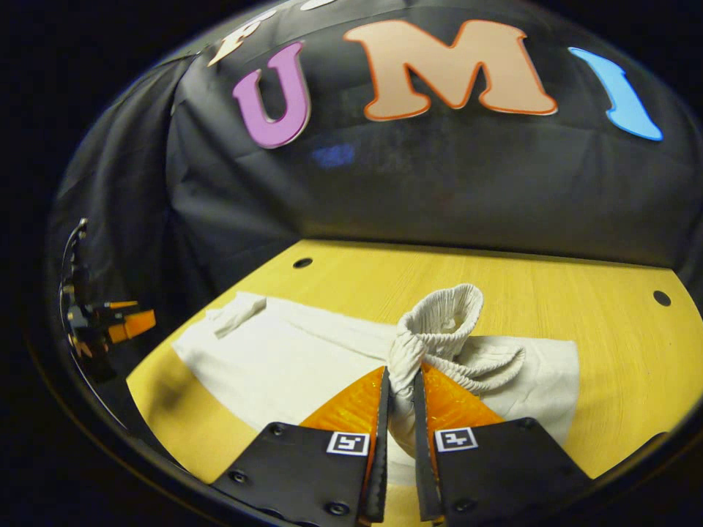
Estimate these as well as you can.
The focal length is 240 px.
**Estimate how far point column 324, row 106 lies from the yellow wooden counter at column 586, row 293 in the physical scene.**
66.9 centimeters

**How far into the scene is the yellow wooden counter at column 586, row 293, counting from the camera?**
26.7 centimeters

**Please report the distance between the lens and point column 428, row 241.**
54.9 centimeters

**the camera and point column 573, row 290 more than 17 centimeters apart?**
yes

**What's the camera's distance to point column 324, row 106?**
38.7 centimeters

